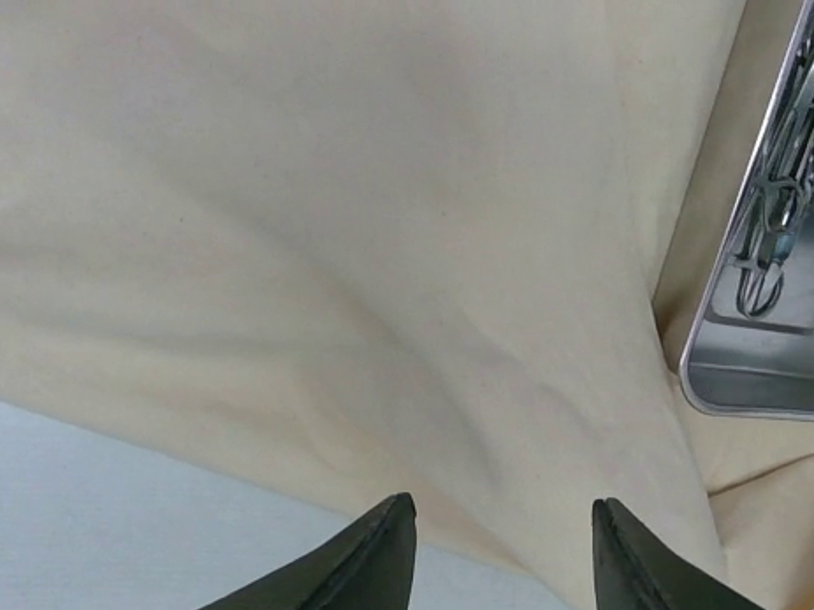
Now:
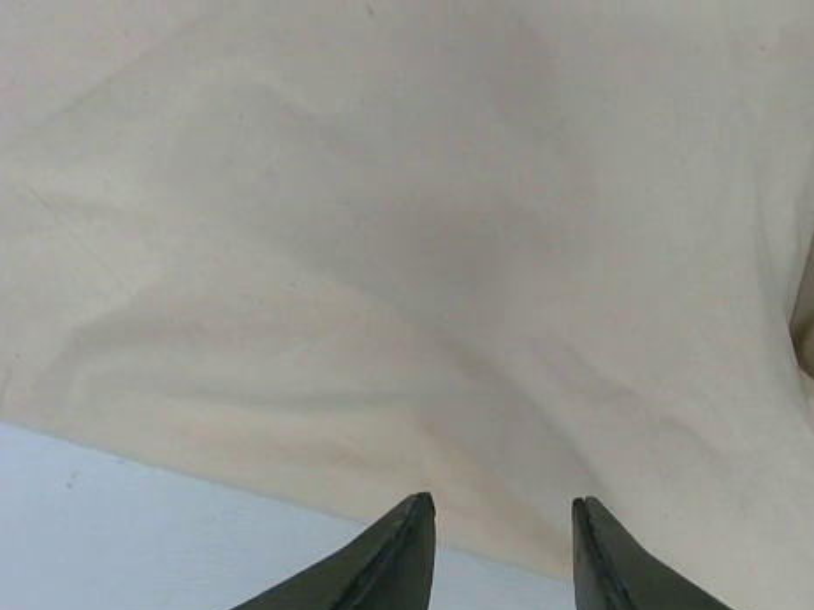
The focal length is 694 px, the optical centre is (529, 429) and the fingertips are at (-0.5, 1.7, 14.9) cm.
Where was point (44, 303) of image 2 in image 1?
out of view
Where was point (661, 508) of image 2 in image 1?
[536, 472]
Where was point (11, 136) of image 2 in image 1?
out of view
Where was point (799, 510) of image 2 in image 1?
[654, 481]
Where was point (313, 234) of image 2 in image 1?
[209, 169]
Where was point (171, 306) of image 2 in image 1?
[40, 229]
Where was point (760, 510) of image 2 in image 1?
[626, 480]
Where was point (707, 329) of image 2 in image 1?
[582, 310]
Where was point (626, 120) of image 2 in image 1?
[522, 106]
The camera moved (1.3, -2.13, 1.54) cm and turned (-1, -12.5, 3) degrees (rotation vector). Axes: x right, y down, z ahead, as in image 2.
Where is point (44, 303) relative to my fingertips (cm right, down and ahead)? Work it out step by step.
In image 1: out of view, so can't triangulate
Estimated depth ~ 24.0 cm
Right of the camera ~ -17.0 cm
Down from the camera ~ -4.4 cm
Offset = (right, down, depth) - fingertips = (-17.0, -4.4, 24.0) - (-0.5, 1.7, 14.9) = (-16.5, -6.1, 9.1) cm
Is that point where the fingertips would close? no
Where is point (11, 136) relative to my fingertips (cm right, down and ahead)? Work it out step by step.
In image 1: out of view, so can't triangulate
Estimated depth ~ 21.5 cm
Right of the camera ~ -16.3 cm
Down from the camera ~ -9.2 cm
Offset = (right, down, depth) - fingertips = (-16.3, -9.2, 21.5) - (-0.5, 1.7, 14.9) = (-15.8, -10.9, 6.6) cm
Is that point where the fingertips would close? no
